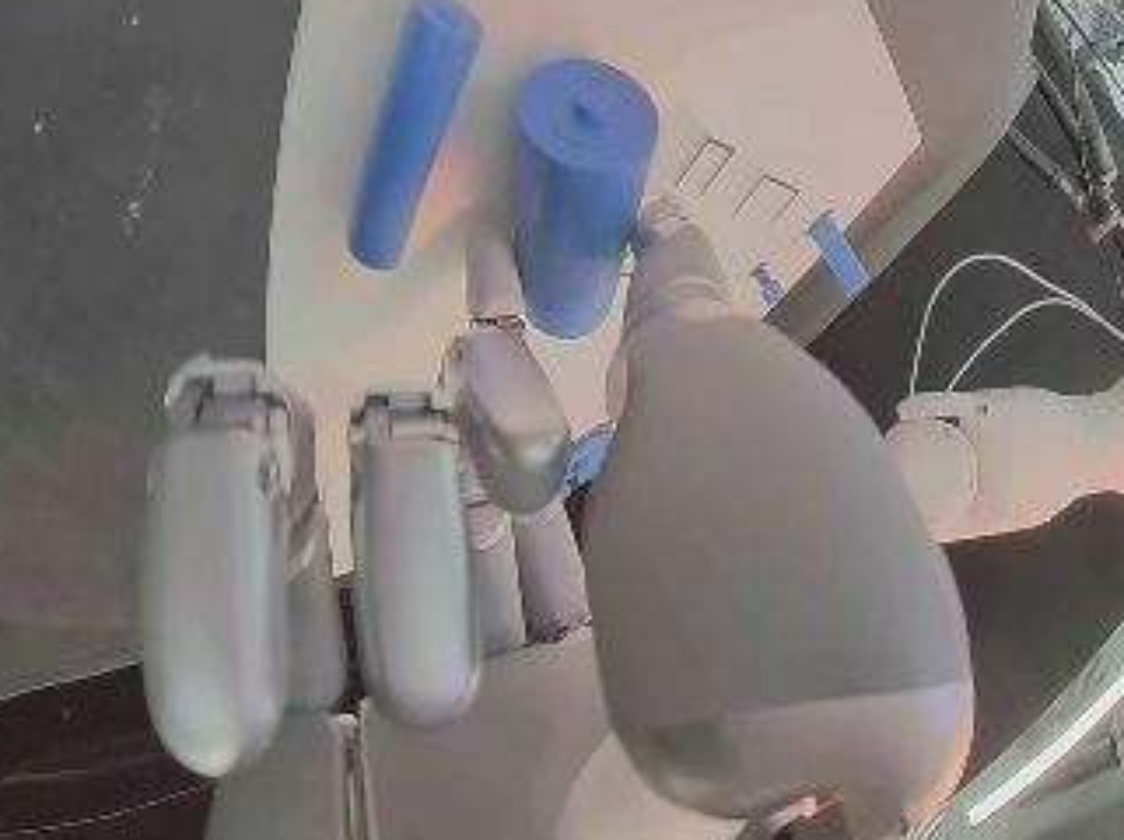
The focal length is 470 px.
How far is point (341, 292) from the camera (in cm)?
12.0
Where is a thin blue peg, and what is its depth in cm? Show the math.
Pixel: (411, 127)
Edges: (370, 268), (452, 0)
Apparent size = √((452 - 370)² + (268 - 0)²) = 280 px
Real size ≈ 5.0 cm
Depth = focal length · real size / apparent size = 470 · 5.0 / 280 = 8.4 cm
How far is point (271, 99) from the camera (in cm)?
7.6
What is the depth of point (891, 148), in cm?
28.4
